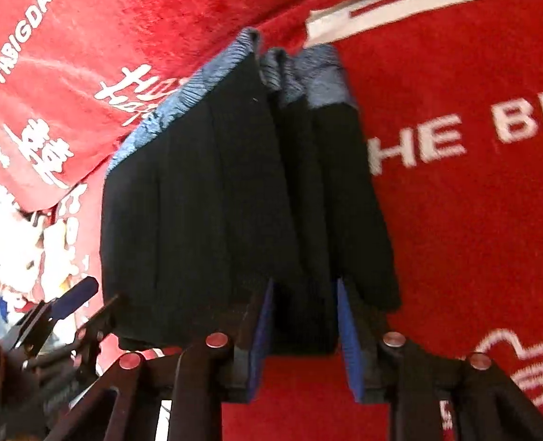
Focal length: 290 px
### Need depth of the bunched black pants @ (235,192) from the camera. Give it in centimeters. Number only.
16.1

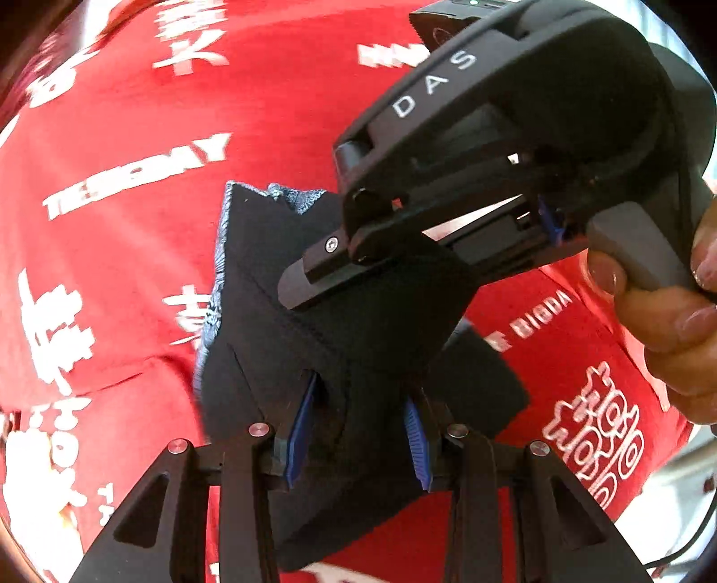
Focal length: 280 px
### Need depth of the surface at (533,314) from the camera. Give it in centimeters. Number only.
34.9

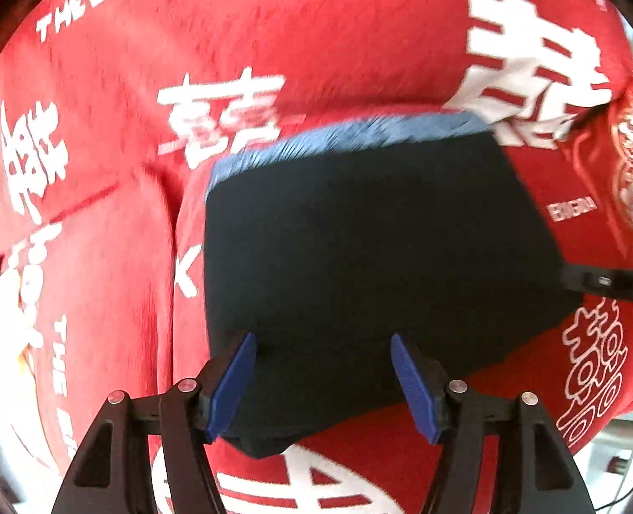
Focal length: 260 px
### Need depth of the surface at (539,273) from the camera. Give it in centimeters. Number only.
13.0

